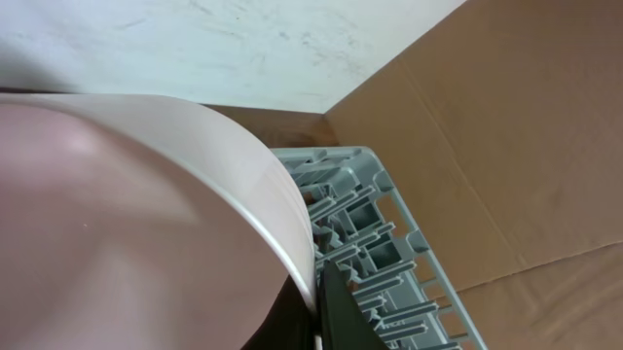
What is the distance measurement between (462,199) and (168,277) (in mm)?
492

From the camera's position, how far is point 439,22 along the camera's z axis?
517 mm

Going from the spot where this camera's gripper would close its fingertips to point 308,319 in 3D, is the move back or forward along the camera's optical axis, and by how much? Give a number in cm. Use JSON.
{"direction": "back", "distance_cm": 3.0}

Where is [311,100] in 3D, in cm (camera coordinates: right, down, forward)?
(0.6, -13.0, 56.1)

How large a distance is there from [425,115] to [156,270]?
0.500 m

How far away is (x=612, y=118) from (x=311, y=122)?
437 mm

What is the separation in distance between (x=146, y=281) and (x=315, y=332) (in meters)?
0.111

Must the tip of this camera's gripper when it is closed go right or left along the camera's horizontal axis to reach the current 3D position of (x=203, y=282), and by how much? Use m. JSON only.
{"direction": "left", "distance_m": 0.048}

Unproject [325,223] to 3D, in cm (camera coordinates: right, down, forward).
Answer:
(2.3, 6.7, 43.0)

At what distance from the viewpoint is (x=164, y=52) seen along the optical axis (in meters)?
0.294

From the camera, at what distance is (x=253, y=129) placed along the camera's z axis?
0.453 metres

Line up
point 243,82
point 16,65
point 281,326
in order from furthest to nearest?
point 243,82 > point 16,65 > point 281,326

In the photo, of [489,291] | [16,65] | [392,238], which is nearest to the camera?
[16,65]

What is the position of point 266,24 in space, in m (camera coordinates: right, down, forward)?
(-0.044, -0.153, 0.324)

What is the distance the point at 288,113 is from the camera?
551 millimetres

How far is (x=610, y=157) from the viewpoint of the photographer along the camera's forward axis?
0.417 m

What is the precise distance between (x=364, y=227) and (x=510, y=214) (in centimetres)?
23.0

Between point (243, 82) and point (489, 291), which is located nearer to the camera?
point (243, 82)

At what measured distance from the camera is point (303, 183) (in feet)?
1.401

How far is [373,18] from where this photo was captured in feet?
1.375

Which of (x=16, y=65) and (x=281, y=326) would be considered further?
(x=16, y=65)

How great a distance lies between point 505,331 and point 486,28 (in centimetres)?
48.2

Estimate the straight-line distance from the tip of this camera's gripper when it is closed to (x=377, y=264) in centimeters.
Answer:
39.6

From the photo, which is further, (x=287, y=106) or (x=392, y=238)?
(x=287, y=106)

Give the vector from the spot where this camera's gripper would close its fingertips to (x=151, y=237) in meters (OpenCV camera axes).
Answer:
(-0.072, -0.005, 0.049)

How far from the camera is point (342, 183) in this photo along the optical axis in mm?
474

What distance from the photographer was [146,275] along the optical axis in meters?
0.144
